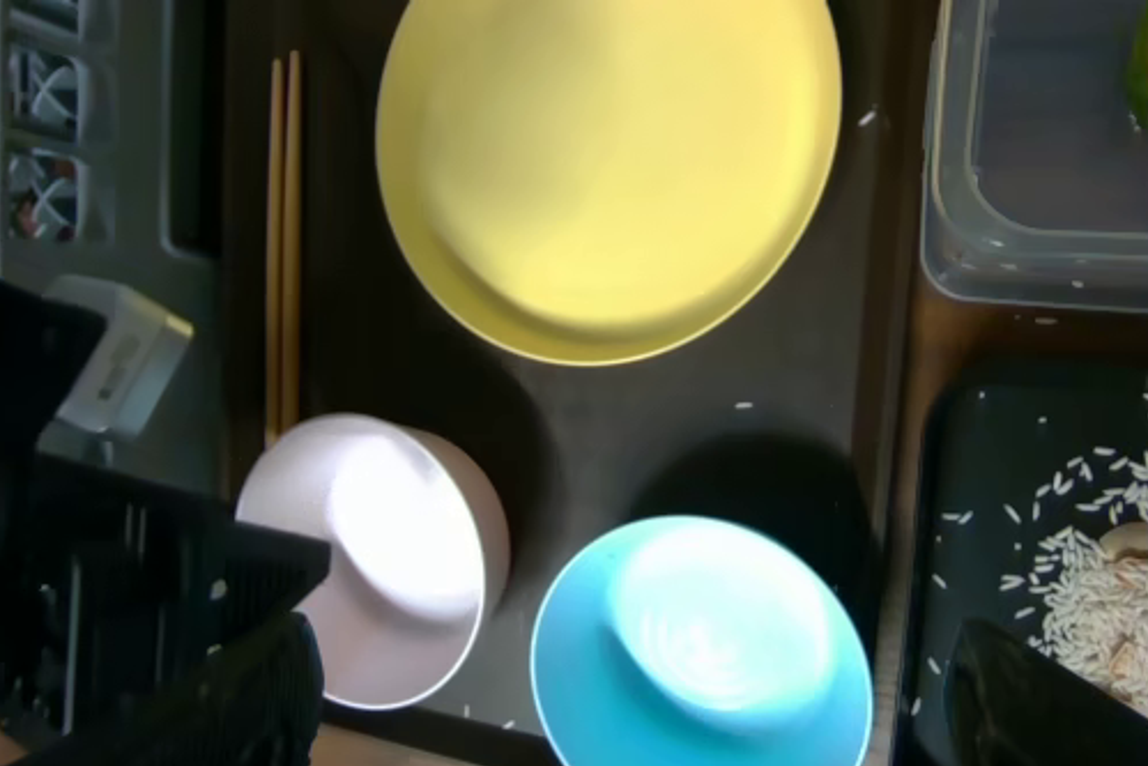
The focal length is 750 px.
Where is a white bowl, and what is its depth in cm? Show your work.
Location: (362, 484)
Opposite edges: (322, 417), (452, 676)
Apparent size = sqrt((452 - 322)^2 + (676 - 417)^2) = 290 px
True size: about 11.8 cm
Distance = focal length * true size / apparent size = 750 * 11.8 / 290 = 30.5 cm
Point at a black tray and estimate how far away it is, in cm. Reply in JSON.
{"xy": [995, 452], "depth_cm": 26.4}
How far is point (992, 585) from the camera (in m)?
0.267
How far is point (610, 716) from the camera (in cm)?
29.1
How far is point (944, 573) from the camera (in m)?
0.272
